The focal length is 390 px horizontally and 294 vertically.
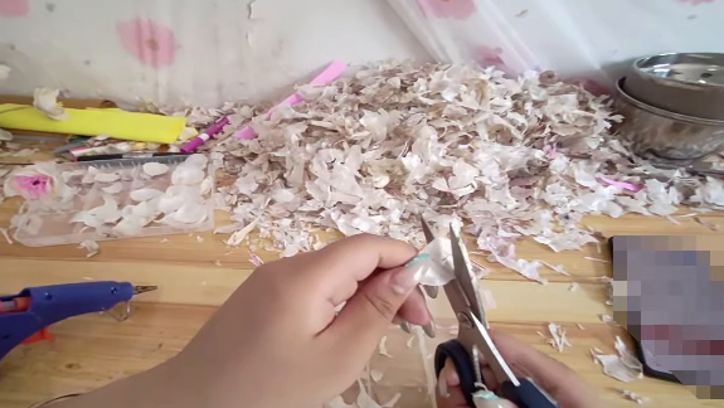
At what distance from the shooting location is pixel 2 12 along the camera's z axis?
1.457 ft

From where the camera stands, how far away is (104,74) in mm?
520

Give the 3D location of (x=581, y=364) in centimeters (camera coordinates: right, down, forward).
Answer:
(15.7, 15.6, 30.3)

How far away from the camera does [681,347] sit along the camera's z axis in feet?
1.055

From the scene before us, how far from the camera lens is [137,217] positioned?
0.379m

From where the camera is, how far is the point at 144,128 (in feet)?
1.590

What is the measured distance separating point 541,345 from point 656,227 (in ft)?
0.741

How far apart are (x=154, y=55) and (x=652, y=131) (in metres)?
0.619

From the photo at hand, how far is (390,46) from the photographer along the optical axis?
0.504 meters

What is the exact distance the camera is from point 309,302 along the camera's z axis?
13.4 centimetres

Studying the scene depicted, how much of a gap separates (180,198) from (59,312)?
0.181 m

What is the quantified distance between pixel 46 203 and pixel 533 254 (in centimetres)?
50.6

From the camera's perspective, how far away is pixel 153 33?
0.471 meters

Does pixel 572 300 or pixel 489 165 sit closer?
pixel 572 300

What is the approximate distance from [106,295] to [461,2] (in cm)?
48.7

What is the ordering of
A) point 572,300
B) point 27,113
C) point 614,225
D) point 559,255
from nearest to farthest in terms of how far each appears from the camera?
point 572,300 → point 559,255 → point 614,225 → point 27,113

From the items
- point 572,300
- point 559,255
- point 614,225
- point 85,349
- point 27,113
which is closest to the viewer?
point 85,349

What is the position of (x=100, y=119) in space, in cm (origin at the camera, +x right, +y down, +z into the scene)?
(-33.6, -14.3, 47.6)

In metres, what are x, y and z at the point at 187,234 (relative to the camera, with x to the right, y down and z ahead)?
(-0.175, 0.040, 0.375)

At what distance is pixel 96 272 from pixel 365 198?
10.50 inches

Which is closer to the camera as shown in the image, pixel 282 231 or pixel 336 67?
pixel 282 231

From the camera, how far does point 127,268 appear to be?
1.092 ft

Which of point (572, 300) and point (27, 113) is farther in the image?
point (27, 113)
